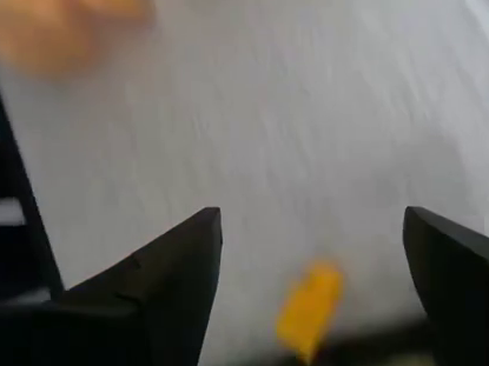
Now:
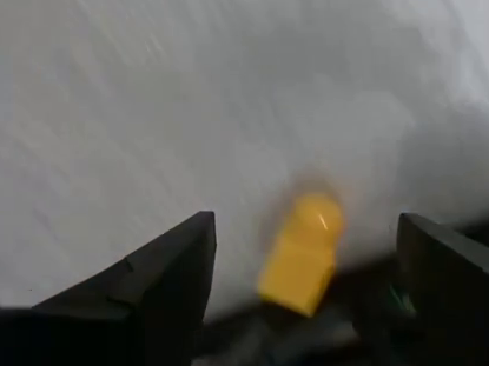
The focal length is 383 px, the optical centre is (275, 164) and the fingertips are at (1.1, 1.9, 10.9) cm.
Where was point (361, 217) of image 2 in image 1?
[360, 292]
